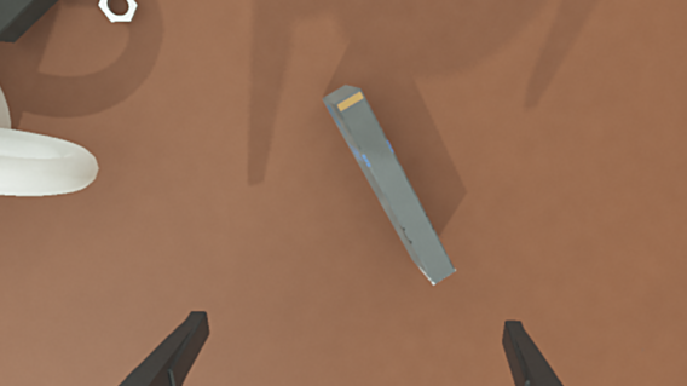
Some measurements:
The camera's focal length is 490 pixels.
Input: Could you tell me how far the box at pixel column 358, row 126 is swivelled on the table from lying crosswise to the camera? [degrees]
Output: 61 degrees
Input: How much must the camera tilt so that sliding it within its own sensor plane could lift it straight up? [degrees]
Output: 72 degrees
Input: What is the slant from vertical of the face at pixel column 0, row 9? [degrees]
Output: 90 degrees
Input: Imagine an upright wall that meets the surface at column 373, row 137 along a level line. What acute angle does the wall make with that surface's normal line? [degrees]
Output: 0 degrees
